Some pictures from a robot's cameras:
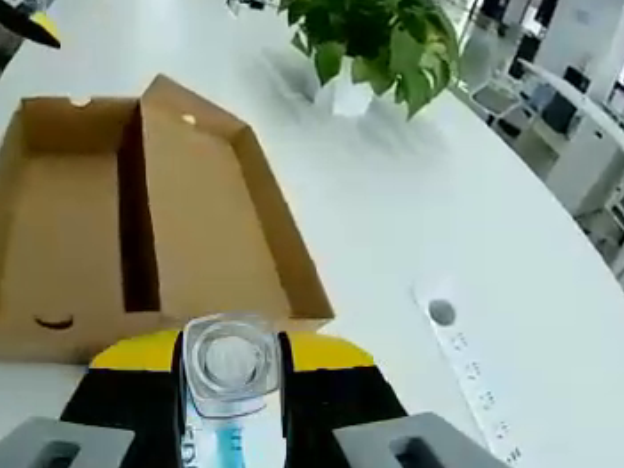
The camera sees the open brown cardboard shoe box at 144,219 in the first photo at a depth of 30.6 cm.
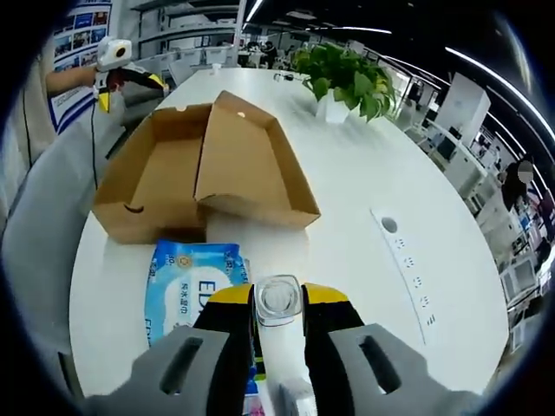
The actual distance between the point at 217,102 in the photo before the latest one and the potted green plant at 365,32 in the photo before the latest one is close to 28.3 cm.
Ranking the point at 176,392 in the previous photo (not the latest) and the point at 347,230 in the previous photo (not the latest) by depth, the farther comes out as the point at 347,230 in the previous photo (not the latest).
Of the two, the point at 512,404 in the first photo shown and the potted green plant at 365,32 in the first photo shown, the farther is the potted green plant at 365,32 in the first photo shown.
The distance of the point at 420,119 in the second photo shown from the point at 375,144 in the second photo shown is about 487.9 cm.
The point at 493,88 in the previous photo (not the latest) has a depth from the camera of 244.8 cm.
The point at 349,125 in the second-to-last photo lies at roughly 69.1 cm from the camera.
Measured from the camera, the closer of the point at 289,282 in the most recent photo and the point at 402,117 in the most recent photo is the point at 289,282 in the most recent photo.
